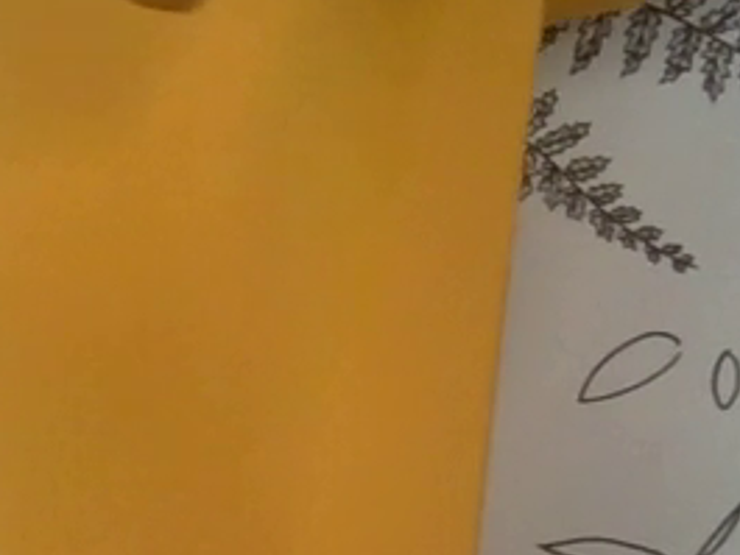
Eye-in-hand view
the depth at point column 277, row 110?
roughly 10.2 centimeters

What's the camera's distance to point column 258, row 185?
roughly 10.3 centimeters

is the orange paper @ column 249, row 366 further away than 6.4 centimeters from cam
yes

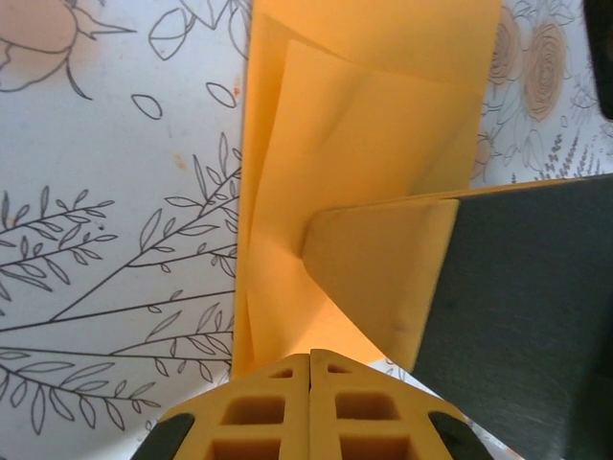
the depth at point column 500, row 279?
roughly 6.9 centimeters

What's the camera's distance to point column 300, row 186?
roughly 9.7 centimeters

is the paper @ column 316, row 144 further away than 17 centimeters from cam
no

